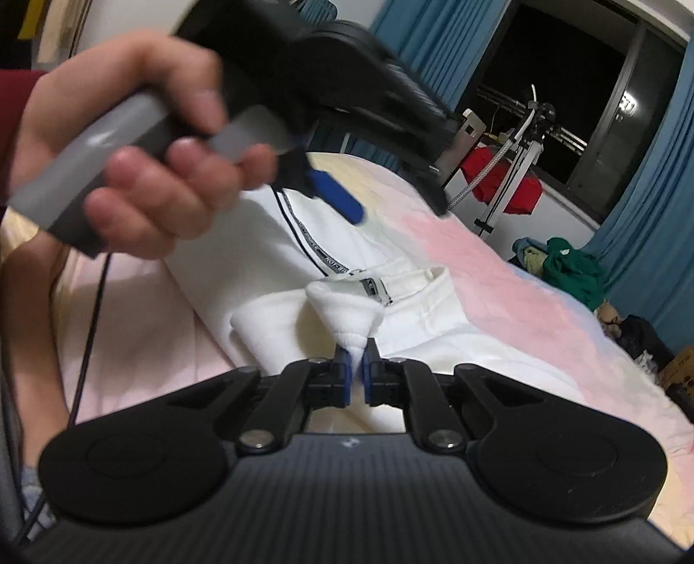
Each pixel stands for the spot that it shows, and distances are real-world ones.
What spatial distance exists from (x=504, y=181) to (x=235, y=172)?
1.306m

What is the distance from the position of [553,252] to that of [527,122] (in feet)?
1.940

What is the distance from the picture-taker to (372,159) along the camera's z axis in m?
2.030

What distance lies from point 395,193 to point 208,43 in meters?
0.563

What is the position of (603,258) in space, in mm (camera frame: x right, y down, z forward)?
(1326, -79, 1346)

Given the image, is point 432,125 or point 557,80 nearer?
point 432,125

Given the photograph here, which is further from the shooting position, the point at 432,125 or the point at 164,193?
the point at 432,125

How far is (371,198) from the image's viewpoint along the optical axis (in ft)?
1.988

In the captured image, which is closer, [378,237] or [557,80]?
[378,237]

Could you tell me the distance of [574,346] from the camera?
48.0 cm

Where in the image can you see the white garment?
(347, 319)

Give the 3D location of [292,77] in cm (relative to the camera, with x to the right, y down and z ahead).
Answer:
(-3.1, -9.6, 13.5)

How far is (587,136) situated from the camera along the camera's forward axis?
1459 millimetres

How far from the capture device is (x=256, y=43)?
0.120 m

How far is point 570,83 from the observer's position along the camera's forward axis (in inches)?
56.70

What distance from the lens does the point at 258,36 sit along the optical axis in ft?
0.382

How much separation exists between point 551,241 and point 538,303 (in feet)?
3.463

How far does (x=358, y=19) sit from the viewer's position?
1.699 meters

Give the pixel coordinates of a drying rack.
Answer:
(520, 153)
